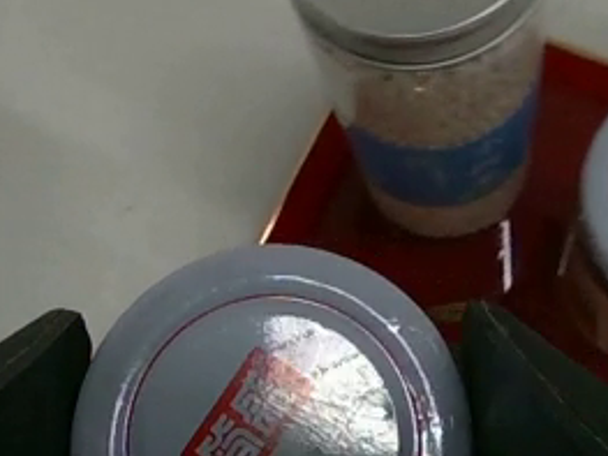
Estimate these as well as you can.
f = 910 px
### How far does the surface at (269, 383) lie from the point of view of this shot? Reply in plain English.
Estimated at 14.0 cm.

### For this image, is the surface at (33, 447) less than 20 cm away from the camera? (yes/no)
yes

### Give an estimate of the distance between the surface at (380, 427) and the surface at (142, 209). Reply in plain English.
Approximately 22.7 cm.

